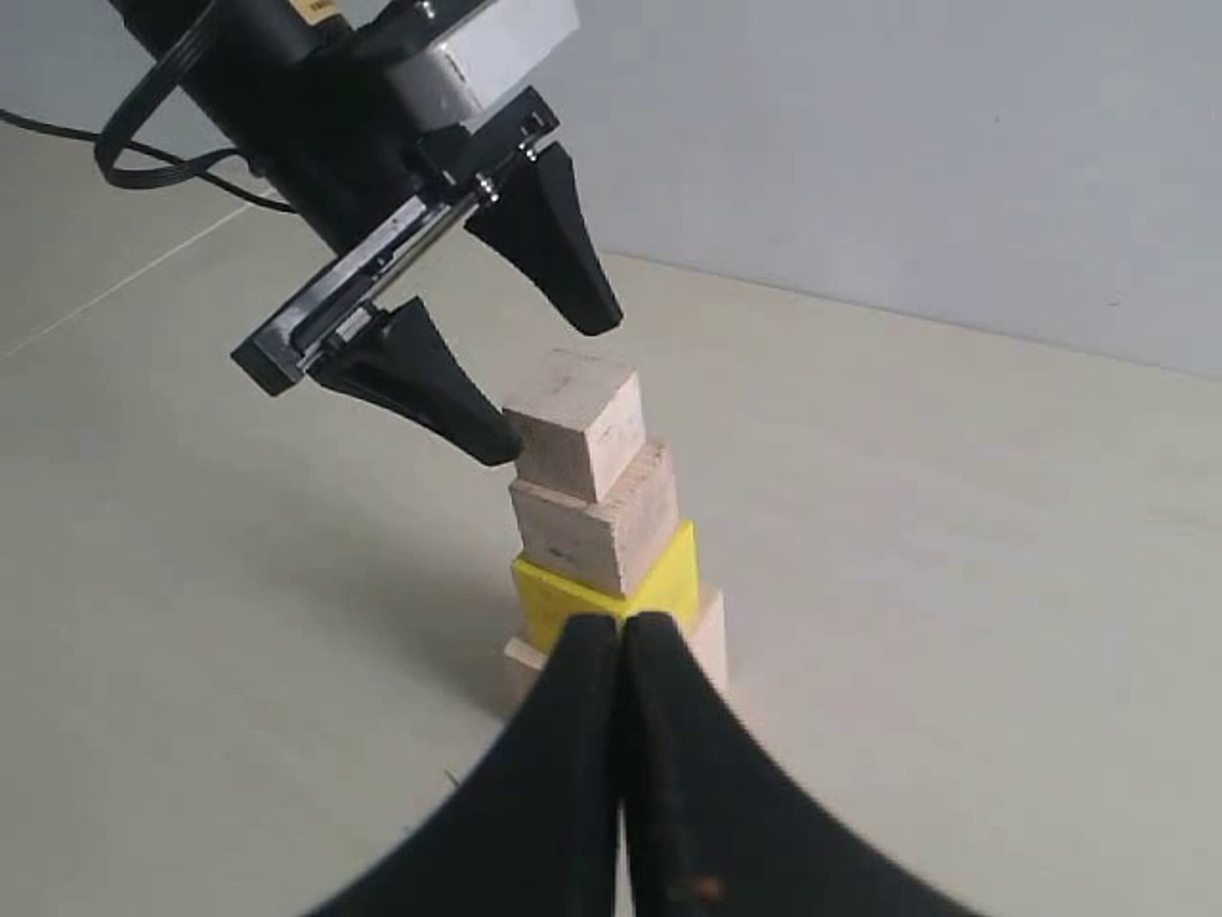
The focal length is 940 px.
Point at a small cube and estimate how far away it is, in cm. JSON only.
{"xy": [604, 545], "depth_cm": 37.3}
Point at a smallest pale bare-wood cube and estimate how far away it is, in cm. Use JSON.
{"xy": [579, 419], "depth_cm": 34.8}
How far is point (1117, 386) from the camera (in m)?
0.661
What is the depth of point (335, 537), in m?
0.623
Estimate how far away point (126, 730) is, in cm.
53.1
